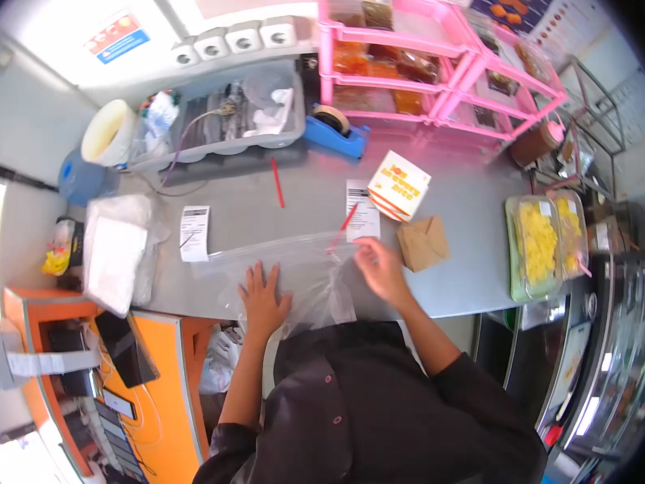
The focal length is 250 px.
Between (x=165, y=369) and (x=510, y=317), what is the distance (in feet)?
5.221

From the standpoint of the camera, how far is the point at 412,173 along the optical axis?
496 mm

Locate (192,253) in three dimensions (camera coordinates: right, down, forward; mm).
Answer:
(-336, 29, 578)

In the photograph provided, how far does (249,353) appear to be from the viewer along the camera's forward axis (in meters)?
0.427

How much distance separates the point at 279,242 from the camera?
597 mm

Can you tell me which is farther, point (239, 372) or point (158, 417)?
point (158, 417)

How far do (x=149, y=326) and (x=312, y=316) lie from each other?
0.467 m

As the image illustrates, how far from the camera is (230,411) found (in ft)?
1.151

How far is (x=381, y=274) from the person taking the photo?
0.421 meters

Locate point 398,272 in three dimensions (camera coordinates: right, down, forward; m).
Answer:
(0.136, 0.054, 0.427)

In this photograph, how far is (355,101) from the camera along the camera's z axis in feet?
2.018

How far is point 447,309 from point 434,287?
2.67 inches

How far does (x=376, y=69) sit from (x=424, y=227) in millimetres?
384

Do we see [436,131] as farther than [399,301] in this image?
Yes

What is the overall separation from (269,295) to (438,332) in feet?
1.167

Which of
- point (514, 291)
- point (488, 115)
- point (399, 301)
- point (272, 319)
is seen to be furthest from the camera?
point (488, 115)

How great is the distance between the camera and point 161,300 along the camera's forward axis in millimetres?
563

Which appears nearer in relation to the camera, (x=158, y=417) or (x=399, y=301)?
(x=399, y=301)

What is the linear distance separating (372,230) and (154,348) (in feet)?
2.217

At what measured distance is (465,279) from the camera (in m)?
0.598

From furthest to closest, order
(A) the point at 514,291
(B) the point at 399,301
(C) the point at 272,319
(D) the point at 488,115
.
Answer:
(D) the point at 488,115
(A) the point at 514,291
(C) the point at 272,319
(B) the point at 399,301

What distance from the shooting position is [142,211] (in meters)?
0.569

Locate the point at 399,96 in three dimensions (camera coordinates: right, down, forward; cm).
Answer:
(22.6, -41.2, 59.7)
